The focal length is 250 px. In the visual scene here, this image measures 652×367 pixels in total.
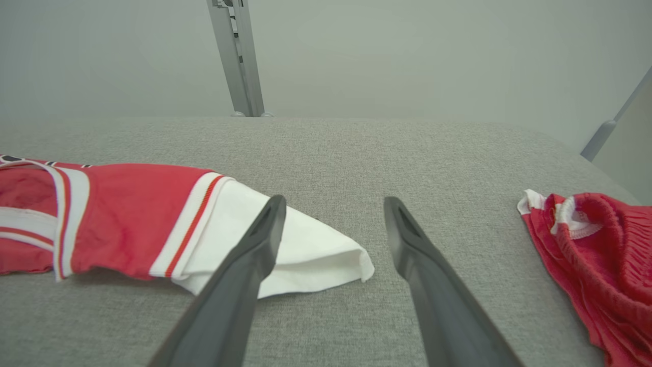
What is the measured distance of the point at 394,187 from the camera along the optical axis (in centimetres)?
22.6

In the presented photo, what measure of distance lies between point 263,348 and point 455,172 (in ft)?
0.72

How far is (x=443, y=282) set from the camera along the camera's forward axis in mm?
70

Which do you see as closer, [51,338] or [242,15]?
[51,338]

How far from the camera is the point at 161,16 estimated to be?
19.69 inches

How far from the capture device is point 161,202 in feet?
0.53

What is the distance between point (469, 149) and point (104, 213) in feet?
1.10

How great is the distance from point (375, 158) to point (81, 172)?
0.797 feet

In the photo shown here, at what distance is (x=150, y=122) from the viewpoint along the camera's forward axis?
0.34 meters

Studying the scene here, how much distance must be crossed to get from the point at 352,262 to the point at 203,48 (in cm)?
59.0

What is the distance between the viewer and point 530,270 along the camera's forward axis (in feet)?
0.55

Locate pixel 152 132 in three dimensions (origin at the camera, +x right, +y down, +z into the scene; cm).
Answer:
(-21.5, -6.2, 31.1)

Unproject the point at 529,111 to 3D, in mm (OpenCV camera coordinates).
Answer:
(515, -176, 617)

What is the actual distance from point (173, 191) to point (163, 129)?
200mm

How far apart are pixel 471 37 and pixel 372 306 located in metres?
0.60

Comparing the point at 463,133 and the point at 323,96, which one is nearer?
the point at 463,133

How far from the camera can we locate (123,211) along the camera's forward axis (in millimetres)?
156

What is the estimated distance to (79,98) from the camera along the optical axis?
610 millimetres

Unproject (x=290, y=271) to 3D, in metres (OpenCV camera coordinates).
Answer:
(-0.020, 0.054, 0.151)

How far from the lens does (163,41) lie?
53.1 cm

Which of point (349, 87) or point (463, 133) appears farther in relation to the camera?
point (349, 87)

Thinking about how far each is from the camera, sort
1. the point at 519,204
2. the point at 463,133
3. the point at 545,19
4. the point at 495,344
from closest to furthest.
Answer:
the point at 495,344
the point at 519,204
the point at 463,133
the point at 545,19

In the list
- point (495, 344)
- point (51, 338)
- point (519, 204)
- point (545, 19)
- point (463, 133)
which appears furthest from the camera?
point (545, 19)
